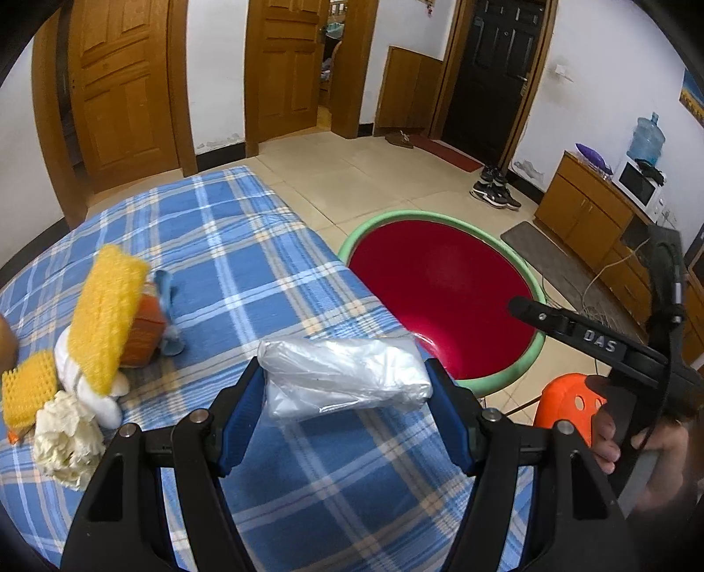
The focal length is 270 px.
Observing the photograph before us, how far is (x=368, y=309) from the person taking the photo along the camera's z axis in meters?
0.21

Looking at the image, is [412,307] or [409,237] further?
[412,307]

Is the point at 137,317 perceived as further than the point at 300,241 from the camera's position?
No

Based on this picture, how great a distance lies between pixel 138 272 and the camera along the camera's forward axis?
10.3 centimetres

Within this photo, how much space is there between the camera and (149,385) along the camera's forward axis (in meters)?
0.14

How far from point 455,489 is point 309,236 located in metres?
0.25

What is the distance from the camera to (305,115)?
2000 mm

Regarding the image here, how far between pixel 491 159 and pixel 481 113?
1.531 feet

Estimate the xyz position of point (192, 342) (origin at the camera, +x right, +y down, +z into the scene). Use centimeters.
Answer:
(-11.6, 3.8, 17.5)

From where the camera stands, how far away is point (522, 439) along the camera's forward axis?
0.203ft

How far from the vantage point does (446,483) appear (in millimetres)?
131

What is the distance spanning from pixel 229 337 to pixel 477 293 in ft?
1.12

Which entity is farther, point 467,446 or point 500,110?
point 500,110

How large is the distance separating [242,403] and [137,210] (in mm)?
332

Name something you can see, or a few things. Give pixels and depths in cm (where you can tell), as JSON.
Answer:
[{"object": "silvery plastic packet", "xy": [348, 374], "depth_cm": 10.4}, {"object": "orange box", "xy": [145, 326], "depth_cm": 13.5}, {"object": "yellow brush", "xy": [108, 317]}, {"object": "blue plaid tablecloth", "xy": [247, 247], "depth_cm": 24.6}]

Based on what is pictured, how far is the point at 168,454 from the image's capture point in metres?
0.06

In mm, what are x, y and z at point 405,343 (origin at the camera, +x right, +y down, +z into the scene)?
(25, 23, 116)

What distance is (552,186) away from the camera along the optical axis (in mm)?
1263
